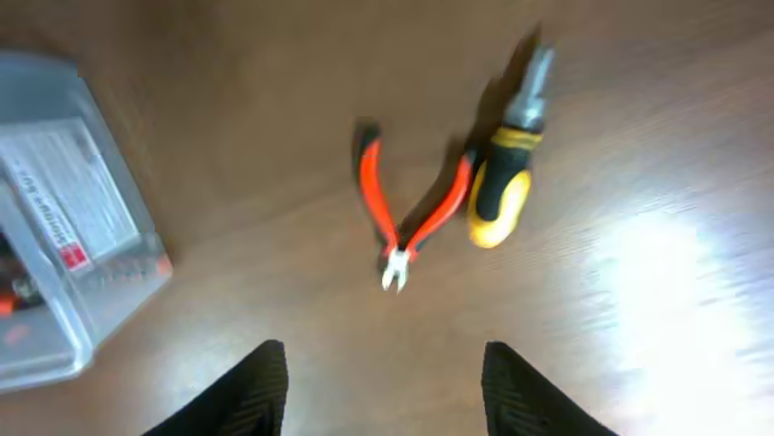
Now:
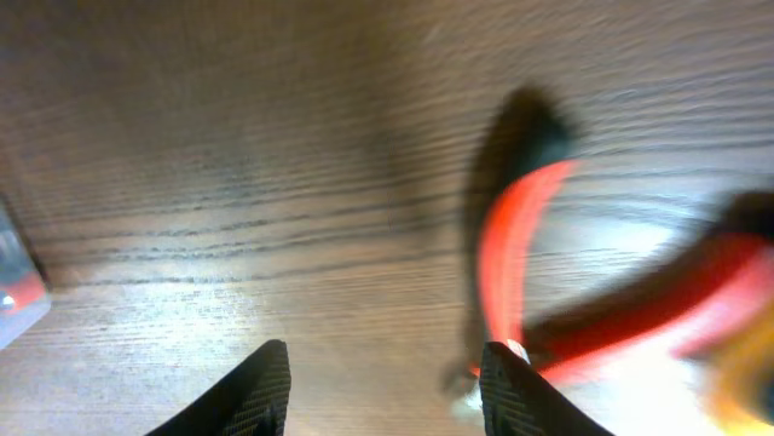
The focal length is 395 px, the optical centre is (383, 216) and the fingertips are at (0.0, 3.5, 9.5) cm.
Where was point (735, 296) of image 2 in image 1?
[461, 184]
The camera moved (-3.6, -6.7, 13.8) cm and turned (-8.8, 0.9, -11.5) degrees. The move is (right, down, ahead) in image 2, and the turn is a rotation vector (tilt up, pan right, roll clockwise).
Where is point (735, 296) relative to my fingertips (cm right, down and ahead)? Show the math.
Same point in image 1: (461, 184)
Lens distortion: small
Without the rotation = (461, 184) rotated by (8.8, -0.9, 11.5) degrees = (467, 138)
Shift in x = 467 - 735 = -268 px
Pixels from centre = 467 - 383 = 84 px
Depth = (focal length × move right - pixels from centre × move ahead) / shift = (395 × (-3.6) - 84 × 13.8) / (-268) = (-1422 - 1159.2) / (-268) = -2581.2 / (-268) = 9.6 cm
Right of the camera = (x - centre x) × depth / focal length = (735 - 383) × 9.6 / 395 = 8.6 cm
Down from the camera = (y - centre y) × depth / focal length = (296 - 216) × 9.6 / 395 = 1.9 cm
Offset = (right, down, depth) - fingertips = (8.6, 1.9, 9.6) - (0.0, 3.5, 9.5) = (8.6, -1.6, 0.1) cm
Would closing now pinch that exact spot? no
